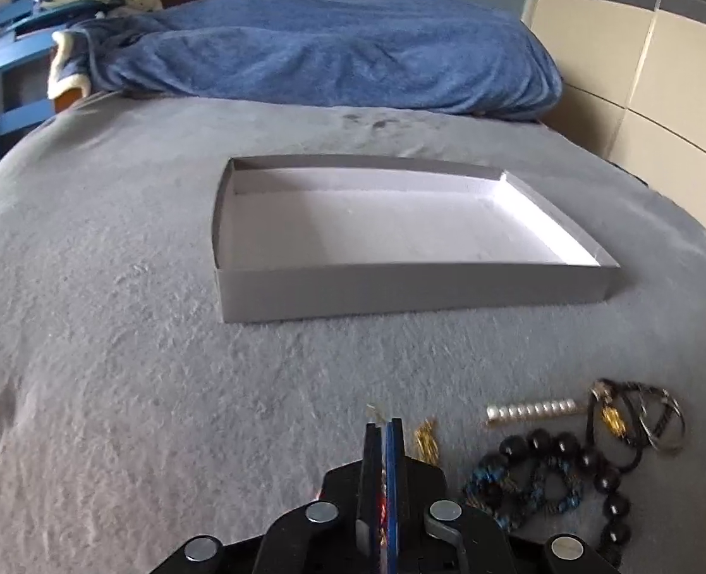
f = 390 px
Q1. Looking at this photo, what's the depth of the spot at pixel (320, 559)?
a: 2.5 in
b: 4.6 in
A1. a

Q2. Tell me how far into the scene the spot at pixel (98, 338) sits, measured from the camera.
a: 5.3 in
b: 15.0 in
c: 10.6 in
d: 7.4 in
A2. d

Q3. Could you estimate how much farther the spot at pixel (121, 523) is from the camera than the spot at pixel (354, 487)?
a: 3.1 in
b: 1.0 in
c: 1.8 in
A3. b

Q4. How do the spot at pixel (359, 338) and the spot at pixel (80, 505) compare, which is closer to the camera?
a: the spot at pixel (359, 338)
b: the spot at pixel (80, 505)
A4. b

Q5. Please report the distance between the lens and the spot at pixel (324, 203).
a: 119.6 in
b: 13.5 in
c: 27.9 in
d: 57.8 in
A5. b

